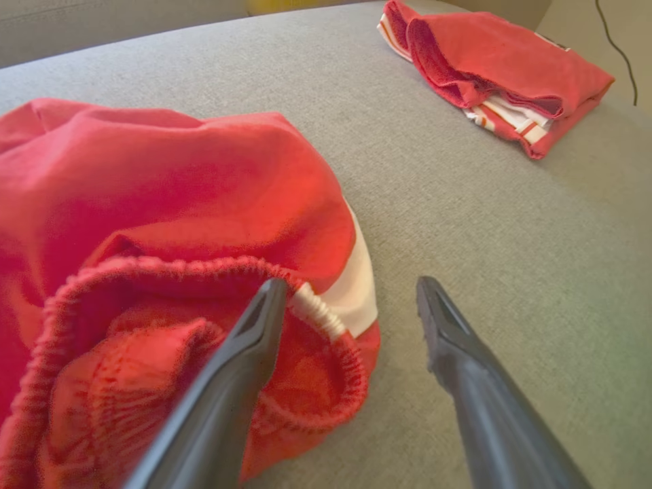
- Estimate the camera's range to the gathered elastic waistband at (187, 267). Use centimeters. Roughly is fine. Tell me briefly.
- The gathered elastic waistband at (187, 267) appears at a camera distance of 10 cm.
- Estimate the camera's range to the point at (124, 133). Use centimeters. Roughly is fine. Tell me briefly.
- The point at (124, 133) appears at a camera distance of 11 cm.
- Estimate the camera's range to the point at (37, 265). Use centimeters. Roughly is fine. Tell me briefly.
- The point at (37, 265) appears at a camera distance of 9 cm.
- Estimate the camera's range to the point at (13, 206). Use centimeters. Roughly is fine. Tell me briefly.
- The point at (13, 206) appears at a camera distance of 9 cm.
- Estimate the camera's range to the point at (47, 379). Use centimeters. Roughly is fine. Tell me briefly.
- The point at (47, 379) appears at a camera distance of 7 cm.
